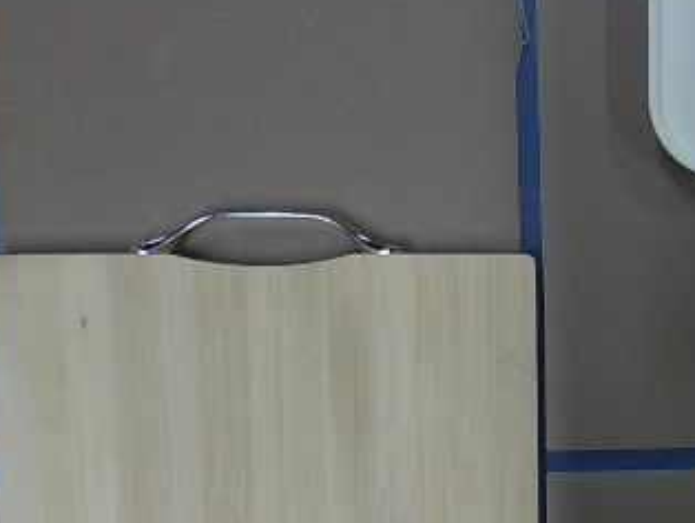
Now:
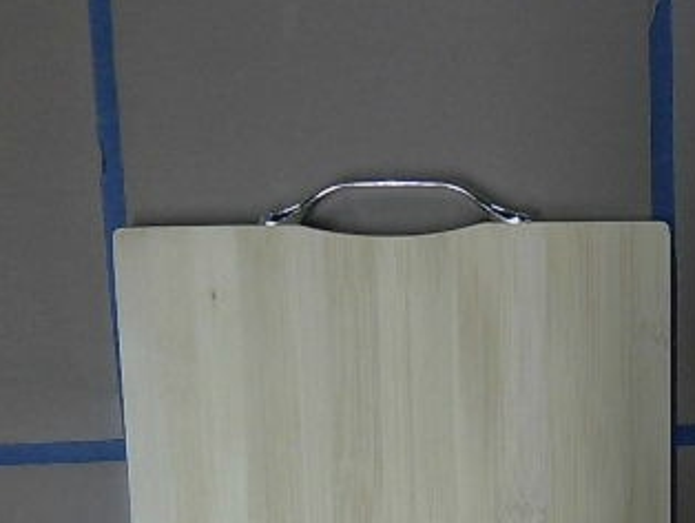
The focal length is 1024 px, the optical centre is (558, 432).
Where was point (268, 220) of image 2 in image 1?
[140, 249]
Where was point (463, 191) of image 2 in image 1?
[334, 223]
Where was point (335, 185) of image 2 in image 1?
[207, 215]
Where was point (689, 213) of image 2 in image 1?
[555, 247]
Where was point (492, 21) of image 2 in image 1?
[363, 58]
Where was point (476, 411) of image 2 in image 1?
[347, 437]
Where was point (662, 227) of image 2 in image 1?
[528, 259]
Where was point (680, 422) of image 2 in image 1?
[548, 448]
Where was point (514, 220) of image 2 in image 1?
[384, 251]
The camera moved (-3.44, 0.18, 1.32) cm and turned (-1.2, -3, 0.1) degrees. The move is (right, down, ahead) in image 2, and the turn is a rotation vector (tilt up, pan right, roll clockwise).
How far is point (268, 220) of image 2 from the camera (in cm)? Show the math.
Match in image 1: (140, 249)
Lens distortion: small
With the camera's turn undone = (140, 249) rotated by (1.2, 3, -0.1) degrees = (199, 231)
Disparity in x = 199 - 268 = -69 px
Pixels from centre = 199 - 558 = -359 px
Depth = (focal length * move right - pixels from centre * move ahead) / disparity = (1024 * (-3.44) - (-359) * 1.32) / (-69) = (-3522.56 - (-473.88)) / (-69) = -3048.68 / (-69) = 44.2 cm
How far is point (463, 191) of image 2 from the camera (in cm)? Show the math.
Match in image 1: (334, 223)
Lens distortion: small
With the camera's turn undone = (334, 223) rotated by (1.2, 3, -0.1) degrees = (388, 203)
Disparity in x = 388 - 463 = -75 px
Pixels from centre = 388 - 558 = -170 px
Depth = (focal length * move right - pixels from centre * move ahead) / disparity = (1024 * (-3.44) - (-170) * 1.32) / (-75) = (-3522.56 - (-224.4)) / (-75) = -3298.16 / (-75) = 44.0 cm
